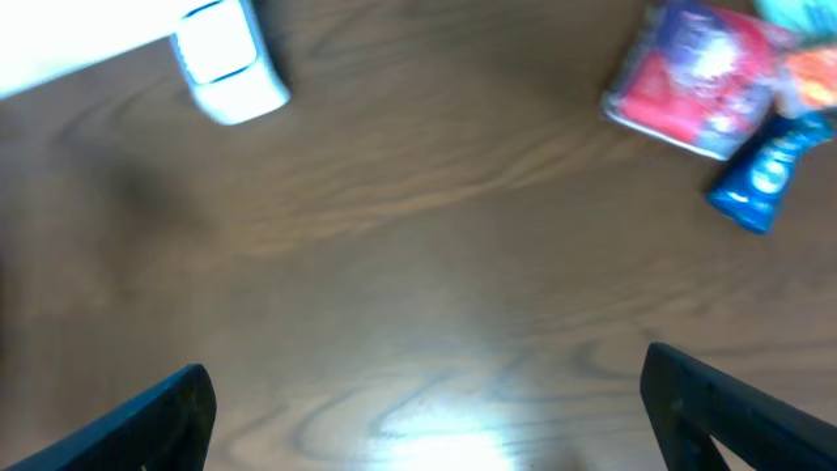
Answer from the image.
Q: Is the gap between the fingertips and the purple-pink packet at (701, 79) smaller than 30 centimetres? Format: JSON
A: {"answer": false}
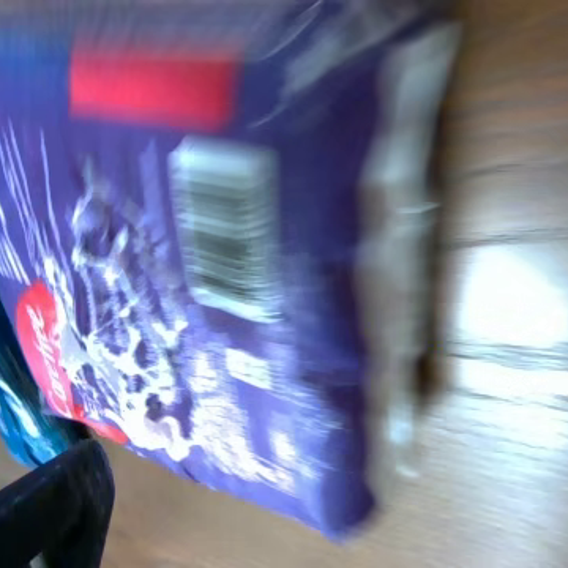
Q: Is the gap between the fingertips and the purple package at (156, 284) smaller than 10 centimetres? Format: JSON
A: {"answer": true}
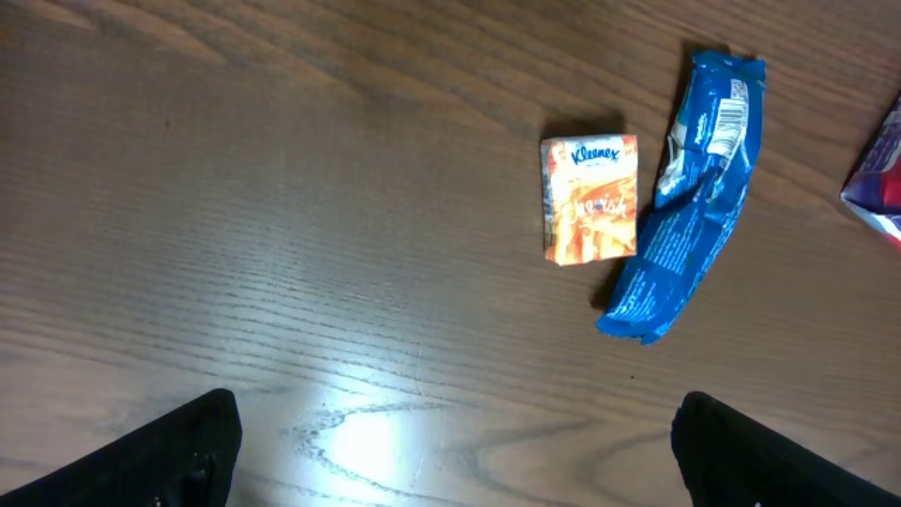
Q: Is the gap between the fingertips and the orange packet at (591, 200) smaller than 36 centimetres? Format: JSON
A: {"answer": true}
